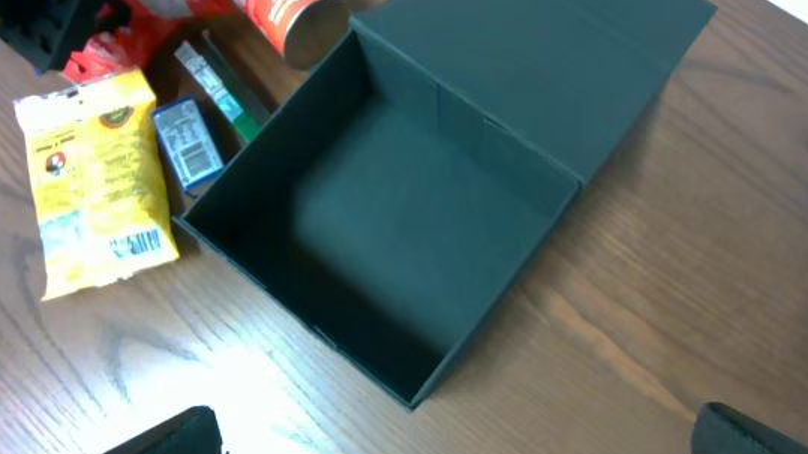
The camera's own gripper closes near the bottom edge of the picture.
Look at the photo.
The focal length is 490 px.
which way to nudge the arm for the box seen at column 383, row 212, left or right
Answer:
left
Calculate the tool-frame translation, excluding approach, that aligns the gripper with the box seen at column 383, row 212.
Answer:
2.2 in left and 2.1 in down
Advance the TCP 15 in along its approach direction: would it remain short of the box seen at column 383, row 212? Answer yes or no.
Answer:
no
